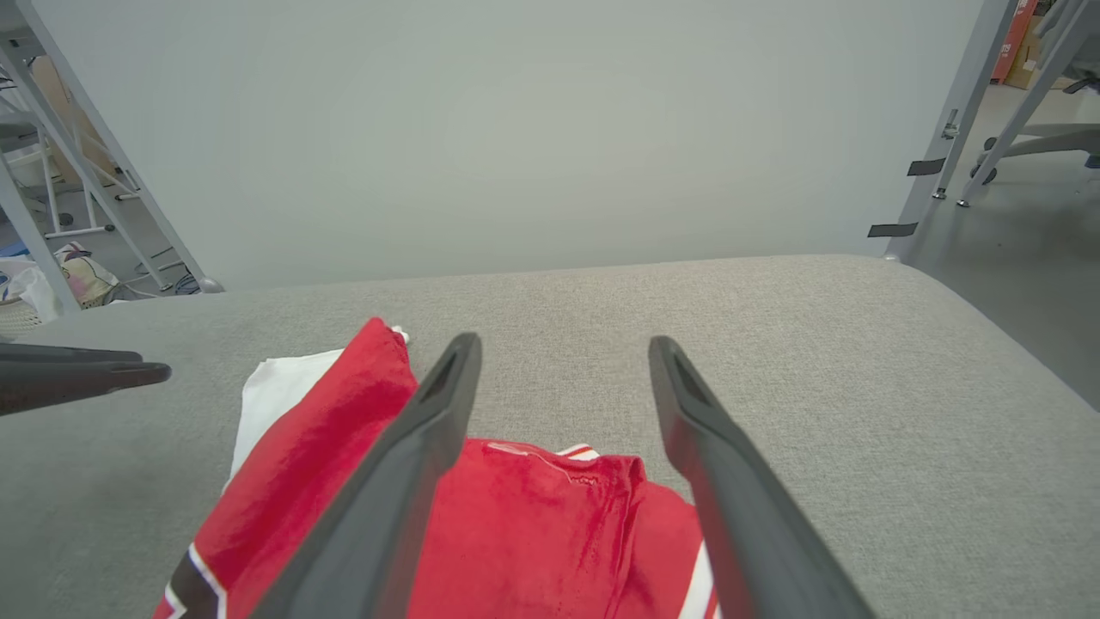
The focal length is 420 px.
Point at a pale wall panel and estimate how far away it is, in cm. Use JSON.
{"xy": [516, 129], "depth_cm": 56.9}
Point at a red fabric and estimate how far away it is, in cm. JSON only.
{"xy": [533, 516], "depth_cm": 19.9}
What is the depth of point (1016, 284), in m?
1.094
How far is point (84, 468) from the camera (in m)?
0.287
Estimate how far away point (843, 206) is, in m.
0.598
